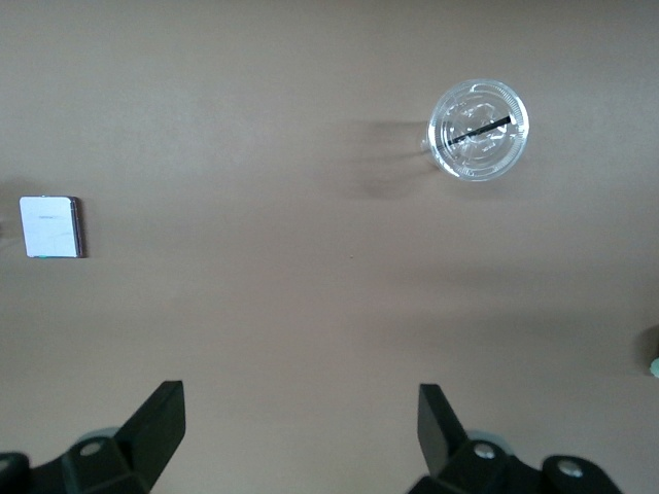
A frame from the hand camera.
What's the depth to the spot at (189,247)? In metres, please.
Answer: 0.564 m
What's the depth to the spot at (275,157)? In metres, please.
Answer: 0.540 m
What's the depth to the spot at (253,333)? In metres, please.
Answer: 0.584 m
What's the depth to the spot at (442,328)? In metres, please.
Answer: 0.575 m
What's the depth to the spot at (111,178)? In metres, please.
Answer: 0.550 m
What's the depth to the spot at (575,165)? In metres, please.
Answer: 0.531 m
